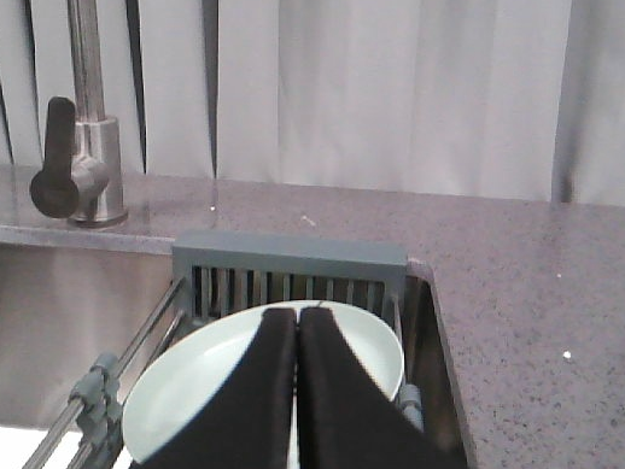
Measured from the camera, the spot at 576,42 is sixty-four centimetres away.
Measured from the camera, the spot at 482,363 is thirty-eight centimetres away.
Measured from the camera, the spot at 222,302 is forty-nine centimetres away.
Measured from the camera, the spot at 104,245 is fifty centimetres away.
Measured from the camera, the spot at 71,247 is fifty-one centimetres away.
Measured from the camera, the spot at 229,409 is eight centimetres away.
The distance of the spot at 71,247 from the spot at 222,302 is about fourteen centimetres.
